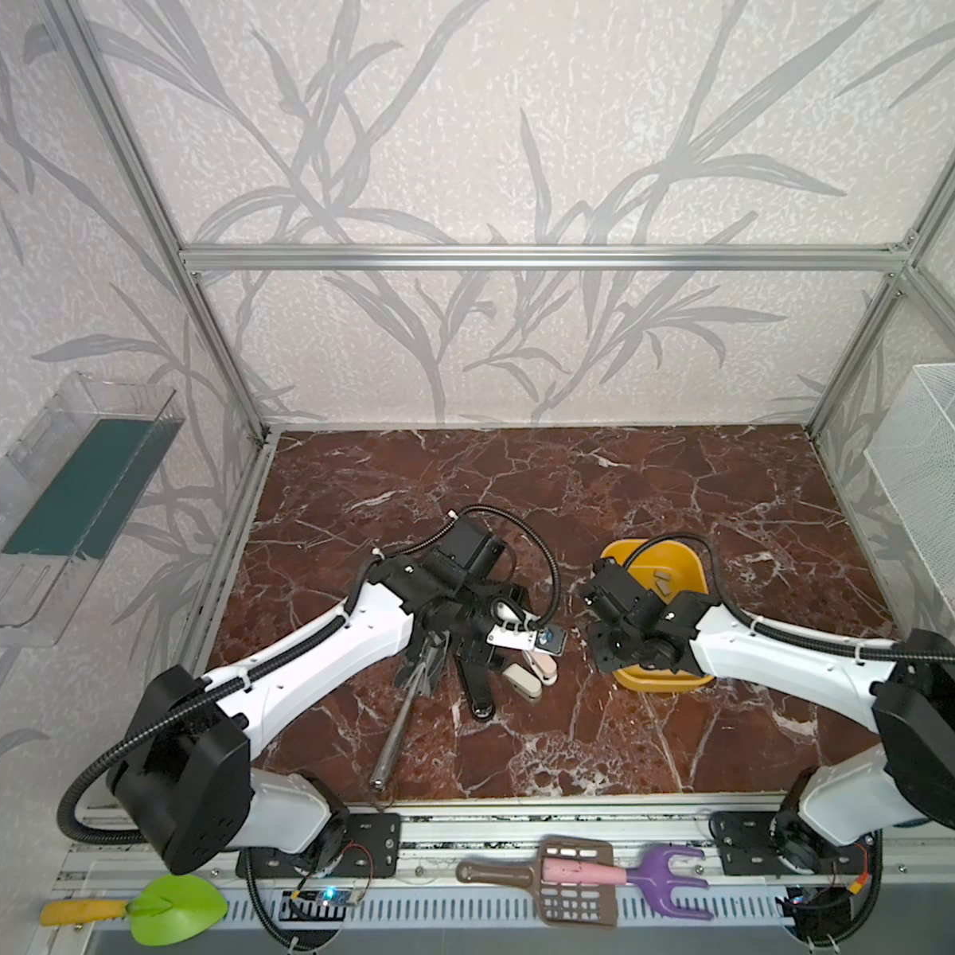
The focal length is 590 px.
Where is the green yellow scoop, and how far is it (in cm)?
(169, 910), 69.3 cm
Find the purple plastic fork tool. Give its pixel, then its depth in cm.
(659, 879), 71.4 cm
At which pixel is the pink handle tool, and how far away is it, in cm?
(551, 869), 70.7 cm
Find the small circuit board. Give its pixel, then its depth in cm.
(297, 905), 74.0 cm
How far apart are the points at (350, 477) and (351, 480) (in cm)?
0.8
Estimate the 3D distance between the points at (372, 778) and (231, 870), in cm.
19.5
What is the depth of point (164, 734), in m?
0.46
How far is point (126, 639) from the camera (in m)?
0.86
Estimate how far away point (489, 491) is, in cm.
113.5
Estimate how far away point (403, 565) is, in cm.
60.4
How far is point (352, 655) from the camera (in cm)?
51.7
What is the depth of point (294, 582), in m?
1.01
